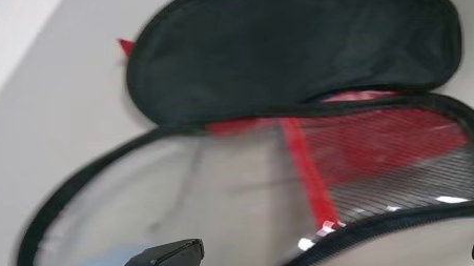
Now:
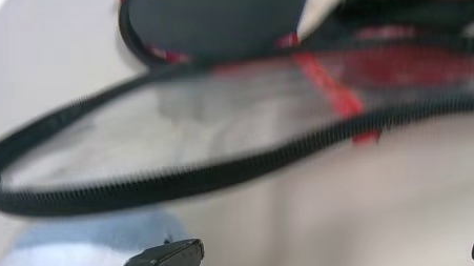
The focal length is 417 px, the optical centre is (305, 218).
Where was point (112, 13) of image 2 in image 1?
[118, 67]
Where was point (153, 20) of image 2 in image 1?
[157, 79]
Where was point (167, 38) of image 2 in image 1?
[170, 96]
